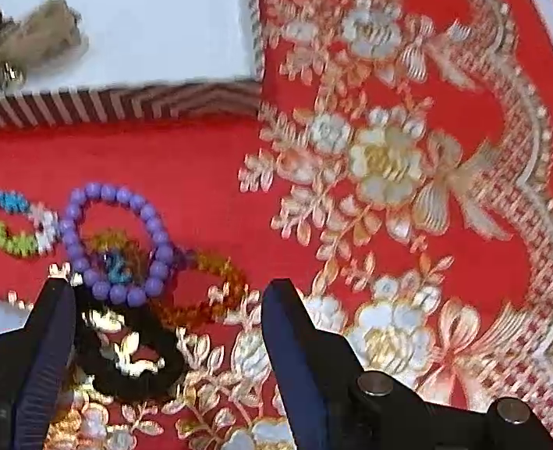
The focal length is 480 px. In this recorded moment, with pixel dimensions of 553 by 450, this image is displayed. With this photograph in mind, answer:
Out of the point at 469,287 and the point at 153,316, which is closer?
the point at 153,316

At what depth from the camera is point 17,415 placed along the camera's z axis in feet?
0.213

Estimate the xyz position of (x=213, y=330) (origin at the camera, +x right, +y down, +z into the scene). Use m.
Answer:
(-0.030, 0.052, 0.233)

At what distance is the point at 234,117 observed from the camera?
0.927 ft

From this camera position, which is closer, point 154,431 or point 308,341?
point 308,341

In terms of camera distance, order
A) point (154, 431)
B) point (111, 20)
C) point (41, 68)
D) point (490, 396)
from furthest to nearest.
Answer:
point (111, 20) → point (41, 68) → point (490, 396) → point (154, 431)

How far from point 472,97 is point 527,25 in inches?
4.67

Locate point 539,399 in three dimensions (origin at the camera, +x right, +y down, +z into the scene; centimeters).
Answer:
(15.4, 9.9, 23.1)

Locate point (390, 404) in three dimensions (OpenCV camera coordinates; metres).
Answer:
(0.021, 0.030, 0.077)

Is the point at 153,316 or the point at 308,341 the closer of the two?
the point at 308,341

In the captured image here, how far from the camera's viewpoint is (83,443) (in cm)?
20.3

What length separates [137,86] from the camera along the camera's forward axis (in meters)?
0.240

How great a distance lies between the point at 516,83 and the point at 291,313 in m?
0.302

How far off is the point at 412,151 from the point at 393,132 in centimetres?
1.7

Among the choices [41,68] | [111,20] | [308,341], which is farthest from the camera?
[111,20]

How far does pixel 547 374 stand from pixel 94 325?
25.2 cm

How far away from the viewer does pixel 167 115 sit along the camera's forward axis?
271 millimetres

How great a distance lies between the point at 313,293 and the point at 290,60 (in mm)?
153

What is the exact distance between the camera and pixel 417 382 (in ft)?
0.760

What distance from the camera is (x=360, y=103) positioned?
296 mm

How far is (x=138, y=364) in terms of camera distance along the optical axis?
0.729ft

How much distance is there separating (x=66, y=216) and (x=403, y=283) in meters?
0.184

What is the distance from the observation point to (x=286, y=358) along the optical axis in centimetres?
9.9
